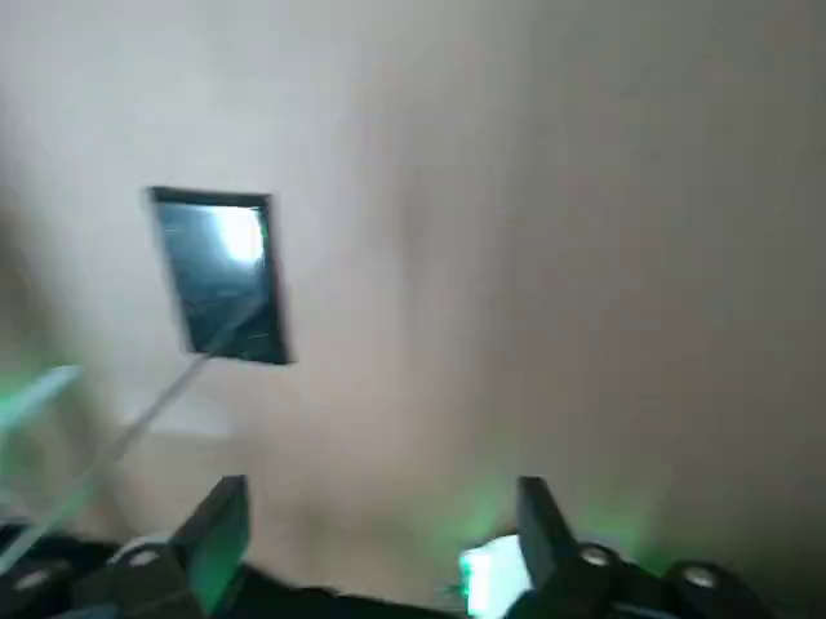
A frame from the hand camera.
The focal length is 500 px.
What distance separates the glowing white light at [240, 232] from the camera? About 50.7 centimeters.
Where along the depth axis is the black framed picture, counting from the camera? About 52.2 centimeters.
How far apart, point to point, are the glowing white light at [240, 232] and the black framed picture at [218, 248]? About 3.5 centimeters.
